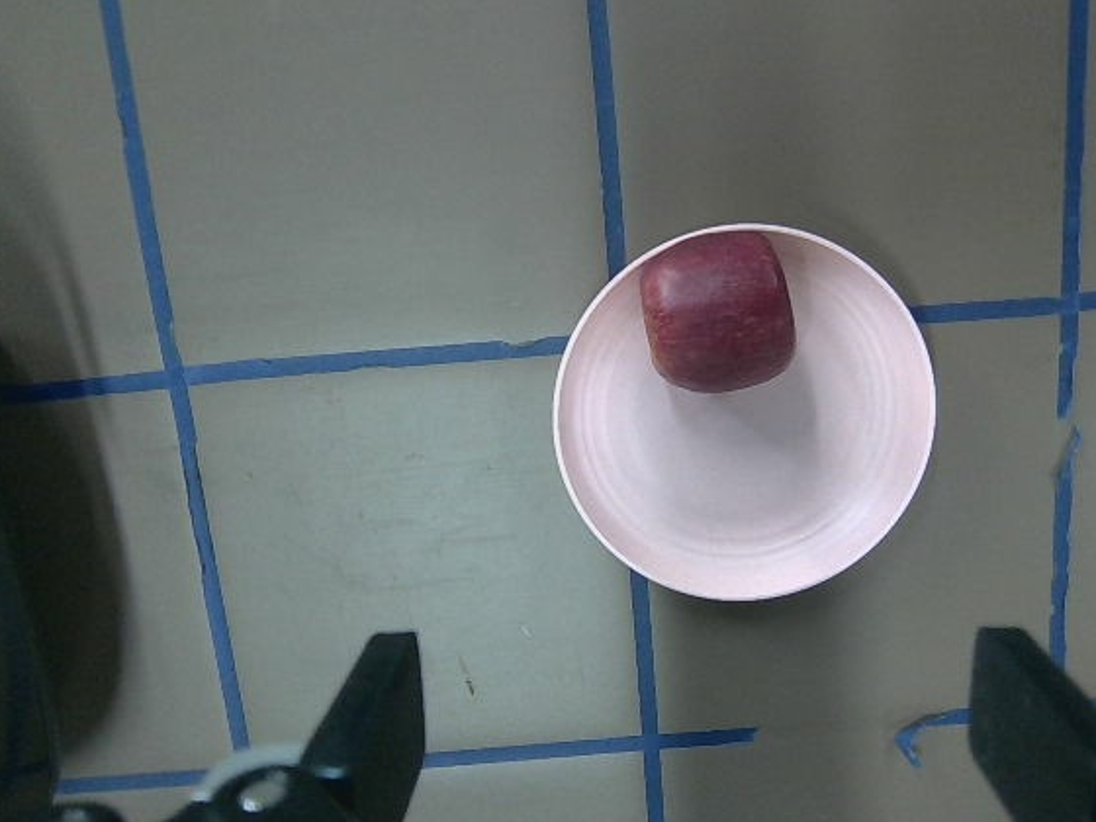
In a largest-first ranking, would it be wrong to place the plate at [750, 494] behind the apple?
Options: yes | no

yes

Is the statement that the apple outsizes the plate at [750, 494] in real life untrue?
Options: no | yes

yes

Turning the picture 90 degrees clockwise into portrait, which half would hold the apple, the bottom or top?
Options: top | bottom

bottom

